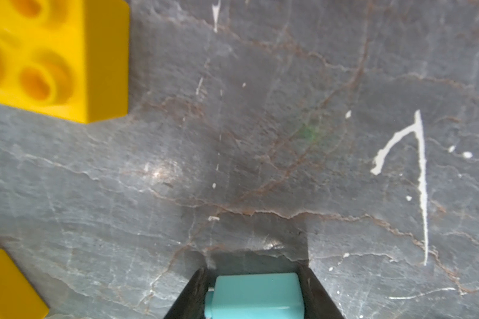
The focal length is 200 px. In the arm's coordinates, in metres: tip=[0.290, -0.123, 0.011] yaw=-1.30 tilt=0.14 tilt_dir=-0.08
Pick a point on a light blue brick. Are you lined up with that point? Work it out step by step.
Light blue brick: pixel (255, 311)
Spot straight below the gripper: (253, 282)
Offset right in the image ≈ 0.000 m
Offset up in the image ≈ 0.002 m
Image right, in the arm's axes = (cos(yaw), sin(yaw)) = (cos(-1.30), sin(-1.30)) = (0.267, -0.964)
Image up, in the arm's axes = (-sin(yaw), cos(yaw)) = (0.964, 0.267)
Move = offset right * image right + offset up * image up = 0.000 * (0.267, -0.964) + 0.002 * (0.964, 0.267) = (0.002, 0.001) m
Goal = tip + move = (0.290, -0.123) + (0.002, 0.001) = (0.292, -0.122) m
Length of the move = sqrt(0.002^2 + 0.001^2) = 0.002 m
Lined up (within 0.02 m)? 0.002 < 0.02, so yes
